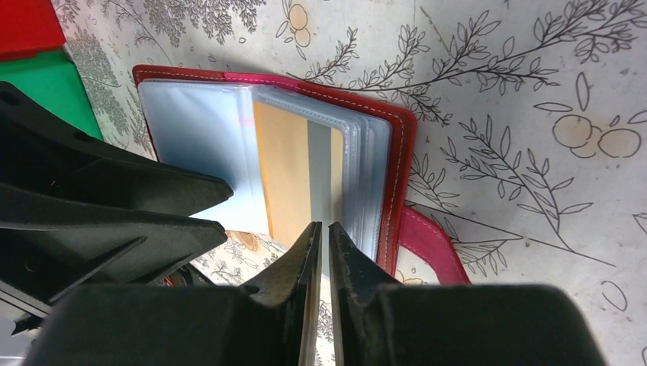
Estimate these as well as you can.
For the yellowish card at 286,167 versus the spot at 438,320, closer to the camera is the spot at 438,320.
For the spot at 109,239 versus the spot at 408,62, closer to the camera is the spot at 408,62.
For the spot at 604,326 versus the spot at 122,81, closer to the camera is the spot at 604,326.
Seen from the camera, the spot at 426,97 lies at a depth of four inches.
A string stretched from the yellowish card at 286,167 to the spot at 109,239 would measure three inches.
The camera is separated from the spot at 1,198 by five inches.
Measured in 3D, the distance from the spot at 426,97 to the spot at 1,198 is six inches.
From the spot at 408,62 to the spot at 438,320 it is four inches.
